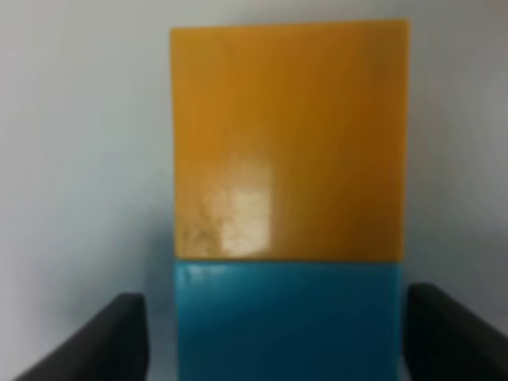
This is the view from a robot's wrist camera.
To be in line with the blue cube near column 286, row 313, the fingertips should slide 0.3 cm right.
